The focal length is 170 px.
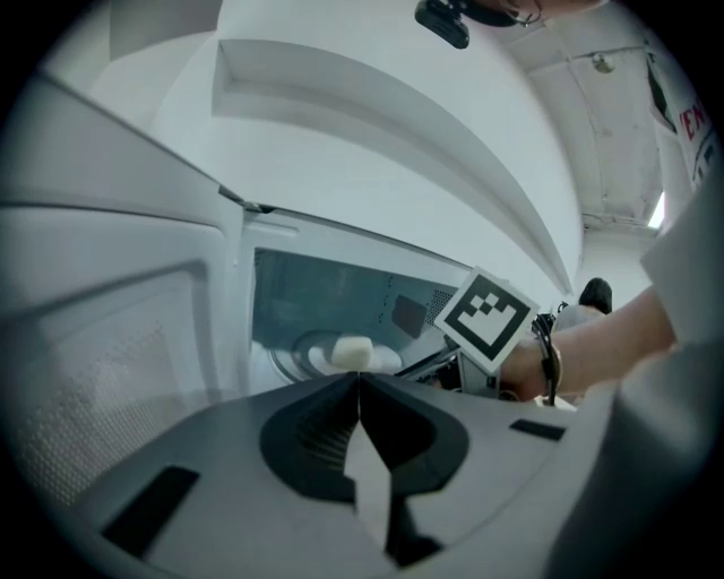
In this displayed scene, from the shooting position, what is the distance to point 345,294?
43.4cm

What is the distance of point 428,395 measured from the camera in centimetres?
7.2

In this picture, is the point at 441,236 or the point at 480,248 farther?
the point at 480,248

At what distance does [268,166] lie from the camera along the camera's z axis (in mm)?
352

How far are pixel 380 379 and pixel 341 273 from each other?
34.6 centimetres

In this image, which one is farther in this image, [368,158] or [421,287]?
[368,158]

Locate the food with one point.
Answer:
(353, 353)

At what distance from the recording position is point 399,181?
490mm

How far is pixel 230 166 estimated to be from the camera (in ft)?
1.030

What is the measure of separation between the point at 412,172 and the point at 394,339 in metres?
0.534

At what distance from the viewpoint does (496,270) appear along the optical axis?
0.801 meters

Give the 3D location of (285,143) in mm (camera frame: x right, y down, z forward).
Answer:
(-204, -393, 349)

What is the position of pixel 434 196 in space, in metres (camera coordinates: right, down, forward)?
(0.265, -0.343, 0.550)

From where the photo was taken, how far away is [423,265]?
0.182m

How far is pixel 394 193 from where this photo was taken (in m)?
0.493

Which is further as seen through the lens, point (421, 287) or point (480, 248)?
point (480, 248)

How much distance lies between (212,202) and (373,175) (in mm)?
510

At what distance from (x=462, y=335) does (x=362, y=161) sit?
528mm
